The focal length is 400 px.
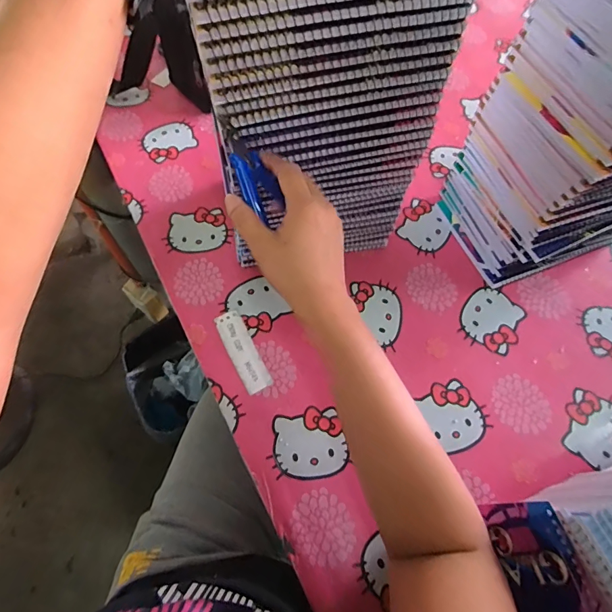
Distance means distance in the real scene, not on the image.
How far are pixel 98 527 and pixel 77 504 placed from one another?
0.091 m

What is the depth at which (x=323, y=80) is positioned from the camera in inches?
12.21

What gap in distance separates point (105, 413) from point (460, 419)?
110.2 cm

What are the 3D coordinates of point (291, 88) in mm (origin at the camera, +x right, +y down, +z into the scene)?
(-11, -168, 310)

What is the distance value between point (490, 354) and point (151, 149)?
56.4cm

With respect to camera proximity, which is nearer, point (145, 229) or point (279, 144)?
point (279, 144)

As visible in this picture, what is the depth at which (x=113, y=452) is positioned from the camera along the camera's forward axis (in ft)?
3.834

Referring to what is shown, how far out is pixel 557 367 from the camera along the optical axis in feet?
1.569

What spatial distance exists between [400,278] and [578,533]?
322 millimetres

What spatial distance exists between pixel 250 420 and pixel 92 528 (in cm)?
96.2

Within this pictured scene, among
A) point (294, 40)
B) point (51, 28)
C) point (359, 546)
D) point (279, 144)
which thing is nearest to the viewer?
point (51, 28)

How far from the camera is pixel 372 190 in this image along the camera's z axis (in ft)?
1.433

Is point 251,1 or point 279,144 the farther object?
point 279,144

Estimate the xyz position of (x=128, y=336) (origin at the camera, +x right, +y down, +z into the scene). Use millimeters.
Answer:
(-455, 79, 1031)

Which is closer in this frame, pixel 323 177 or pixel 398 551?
pixel 398 551

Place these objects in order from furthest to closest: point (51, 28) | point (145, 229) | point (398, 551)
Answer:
point (145, 229) → point (398, 551) → point (51, 28)

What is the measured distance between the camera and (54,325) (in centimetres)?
131.0

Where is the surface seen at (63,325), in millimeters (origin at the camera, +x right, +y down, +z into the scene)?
(-801, 64, 1328)

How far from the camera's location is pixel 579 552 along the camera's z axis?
0.907 ft

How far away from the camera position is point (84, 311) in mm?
1381

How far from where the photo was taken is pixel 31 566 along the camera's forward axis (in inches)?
41.63

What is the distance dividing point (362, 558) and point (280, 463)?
0.119 meters

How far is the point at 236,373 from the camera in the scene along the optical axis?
46.8 cm
